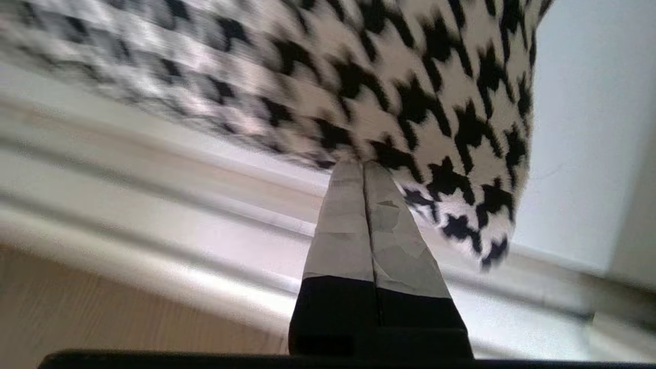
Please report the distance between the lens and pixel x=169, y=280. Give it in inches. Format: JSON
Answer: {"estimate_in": 9.6}
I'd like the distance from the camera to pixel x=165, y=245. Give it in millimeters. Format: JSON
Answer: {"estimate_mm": 244}
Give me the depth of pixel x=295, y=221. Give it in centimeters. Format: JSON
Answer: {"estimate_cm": 24.2}
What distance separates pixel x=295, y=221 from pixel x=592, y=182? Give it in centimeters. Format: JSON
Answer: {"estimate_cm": 20.4}
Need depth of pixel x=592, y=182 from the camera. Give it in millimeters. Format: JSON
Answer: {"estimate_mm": 219}
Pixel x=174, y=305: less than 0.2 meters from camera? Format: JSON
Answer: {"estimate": false}
